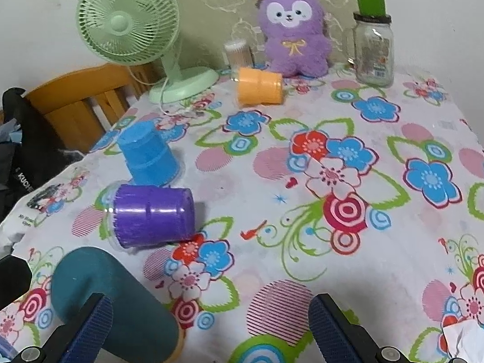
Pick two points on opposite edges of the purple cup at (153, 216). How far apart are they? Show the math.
Physical size: about 5.9 cm
Opposite edges: (152, 186), (154, 245)
Size in pixels = sqrt((154 - 152)^2 + (245 - 186)^2) = 59 px
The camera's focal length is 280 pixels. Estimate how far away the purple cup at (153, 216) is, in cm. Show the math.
Distance from the camera = focal length * physical size / size in pixels = 280 * 5.9 / 59 = 28.0 cm
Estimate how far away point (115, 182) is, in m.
0.41
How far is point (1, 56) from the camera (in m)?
0.74
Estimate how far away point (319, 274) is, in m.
0.23
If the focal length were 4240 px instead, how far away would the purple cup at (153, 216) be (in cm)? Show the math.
Distance from the camera = focal length * physical size / size in pixels = 4240 * 5.9 / 59 = 424.0 cm
